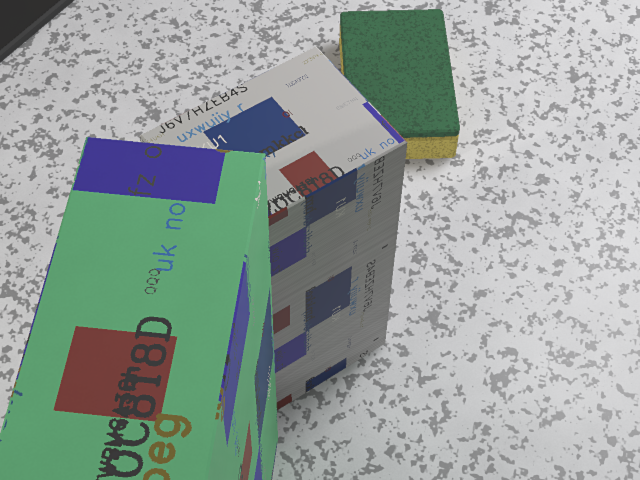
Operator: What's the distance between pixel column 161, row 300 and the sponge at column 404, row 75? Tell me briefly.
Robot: Looks like 34.8 centimeters.
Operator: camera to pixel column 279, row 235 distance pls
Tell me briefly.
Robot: 46.5 centimeters or so.
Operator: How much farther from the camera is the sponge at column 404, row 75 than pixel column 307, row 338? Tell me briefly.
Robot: Roughly 13.0 centimeters farther from the camera.
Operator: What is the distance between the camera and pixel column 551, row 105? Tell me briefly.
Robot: Somewhere near 69.9 centimeters.
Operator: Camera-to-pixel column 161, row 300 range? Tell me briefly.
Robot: 36.2 centimeters.
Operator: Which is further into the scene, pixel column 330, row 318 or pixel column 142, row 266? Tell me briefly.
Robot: Looks like pixel column 330, row 318.
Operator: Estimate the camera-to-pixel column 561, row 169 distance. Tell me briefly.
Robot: About 67.3 centimeters from the camera.
